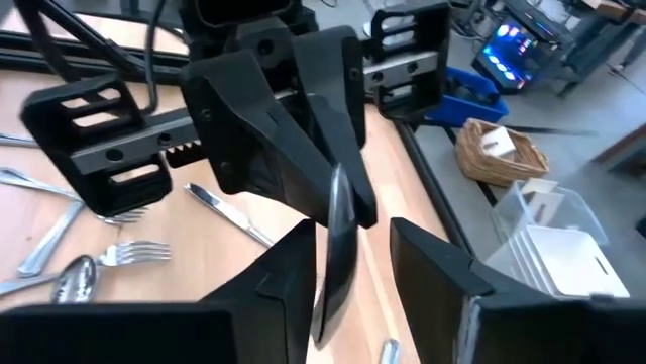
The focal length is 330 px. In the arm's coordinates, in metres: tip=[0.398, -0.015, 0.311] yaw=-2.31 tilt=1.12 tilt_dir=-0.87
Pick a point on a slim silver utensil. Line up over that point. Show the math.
Slim silver utensil: at (338, 233)
Where the gripper would land: (353, 235)
Offset right in the image: about -0.011 m
Offset up in the image: about -0.013 m
Image right, in the arm's axes = (cos(yaw), sin(yaw)) = (cos(-2.31), sin(-2.31)) = (-0.674, -0.739)
Image up, in the arm's axes = (-sin(yaw), cos(yaw)) = (0.739, -0.674)
Move = offset right * image right + offset up * image up = -0.011 * (-0.674, -0.739) + (-0.013) * (0.739, -0.674) = (-0.002, 0.017) m
Target = tip + move = (0.398, -0.015) + (-0.002, 0.017) = (0.396, 0.002) m
Distance to move = sqrt((-0.002)^2 + 0.017^2) = 0.017 m
Lined up already (within 0.02 m)? 0.017 < 0.02, so yes
